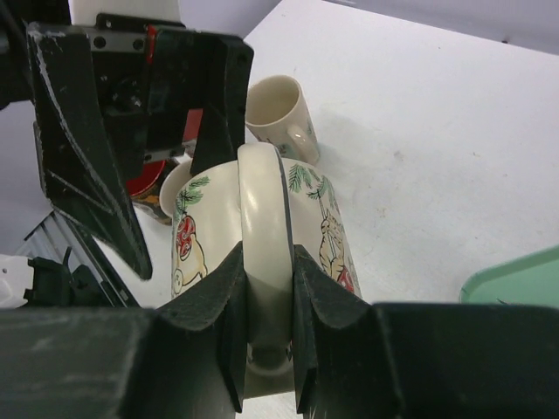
<question>How far from the camera would you say the point at 312,316 is?</question>
<answer>8.1 cm</answer>
<question>How far from the camera would you say the point at 337,32 is?</question>
<answer>69.1 cm</answer>
<question>How far from the camera would you say the point at 157,33 is?</question>
<answer>17.9 cm</answer>
<question>How far from the camera would you say the point at 421,191 is?</question>
<answer>47.8 cm</answer>
<question>How far from the camera would you say the point at 229,314 is?</question>
<answer>8.4 cm</answer>
<question>How far from the camera would you say the point at 404,37 is?</question>
<answer>62.1 cm</answer>
<question>From where this photo was taken, how far away is the point at 278,346?</question>
<answer>12.1 cm</answer>
